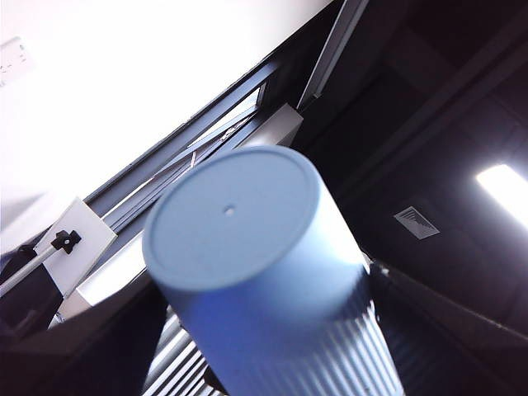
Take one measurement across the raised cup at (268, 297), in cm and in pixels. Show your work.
Actual span ≈ 5.9 cm
Edges: (193, 339), (359, 247)
Span in pixels = √((359 − 193)² + (339 − 247)²) = 190 px
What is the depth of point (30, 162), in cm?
115.9
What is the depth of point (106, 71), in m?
1.121
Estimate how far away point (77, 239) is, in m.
1.106
